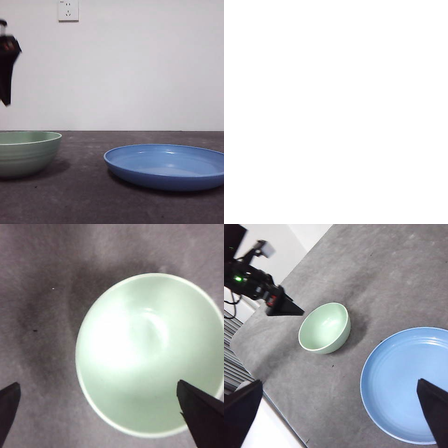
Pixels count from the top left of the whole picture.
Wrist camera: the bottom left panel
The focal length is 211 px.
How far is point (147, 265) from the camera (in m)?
0.234
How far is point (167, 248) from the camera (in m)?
0.236
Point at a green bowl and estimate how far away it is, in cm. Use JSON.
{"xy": [153, 352], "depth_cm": 23.4}
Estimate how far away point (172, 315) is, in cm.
22.1
